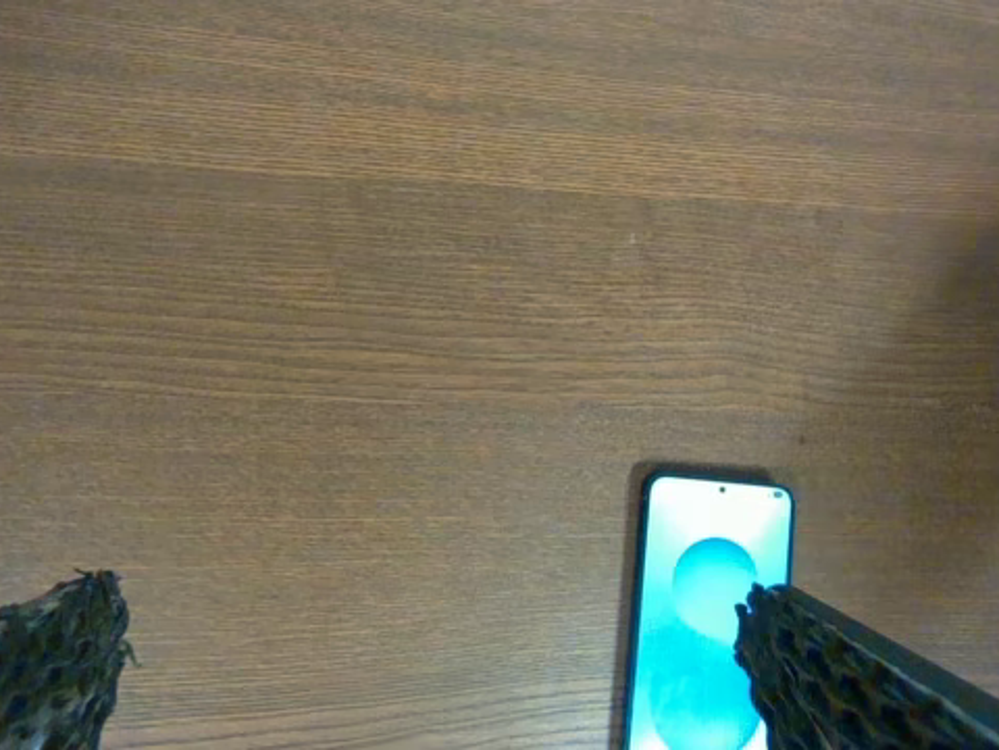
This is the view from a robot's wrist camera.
Only counting the approach direction, the phone is forward of the fingertip plane by 0.189 meters.
The lateral correction needed for the phone is to the right.
